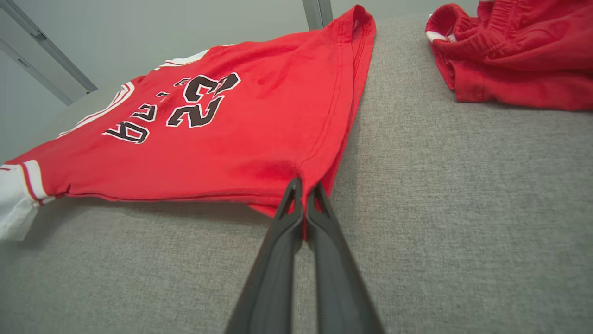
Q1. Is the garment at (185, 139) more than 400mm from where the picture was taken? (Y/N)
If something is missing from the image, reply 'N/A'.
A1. N.

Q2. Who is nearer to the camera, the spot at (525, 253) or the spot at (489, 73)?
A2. I'd say the spot at (525, 253).

